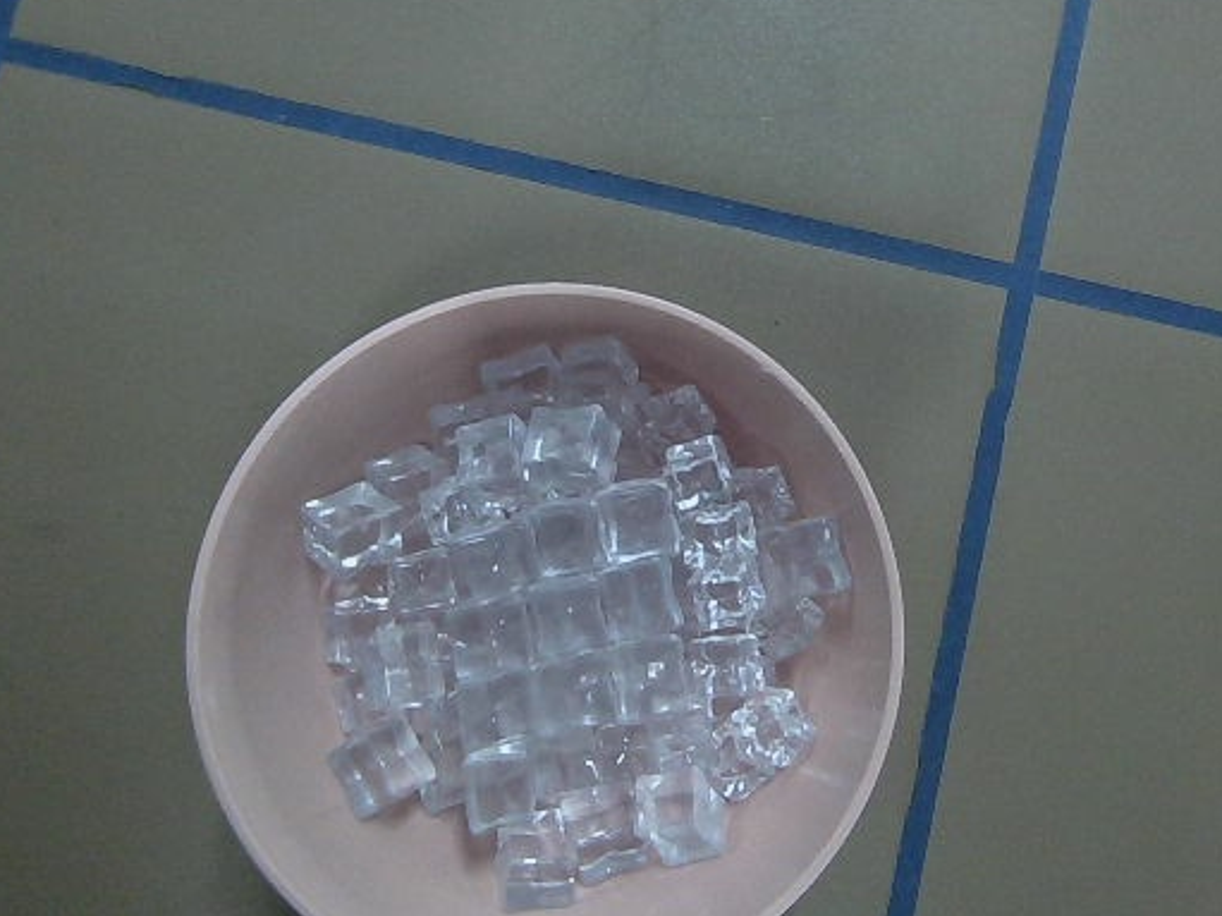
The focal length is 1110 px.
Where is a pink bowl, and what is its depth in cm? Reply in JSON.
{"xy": [398, 888], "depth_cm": 33.7}
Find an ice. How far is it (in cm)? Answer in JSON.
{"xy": [350, 529], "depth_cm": 35.9}
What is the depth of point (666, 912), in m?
0.336
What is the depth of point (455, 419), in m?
0.371
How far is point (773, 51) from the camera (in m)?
0.431
